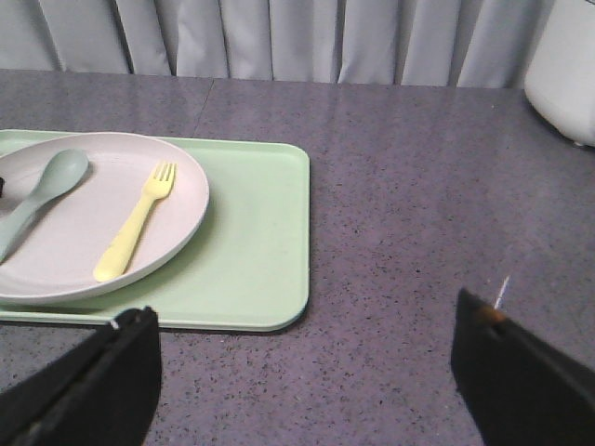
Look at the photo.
> Would the test x < width / 2 evaluate to true for the plate located at (48, 268)?
yes
> Which side edge of the frame is the plate located at (48, 268) closest to: left or right?
left
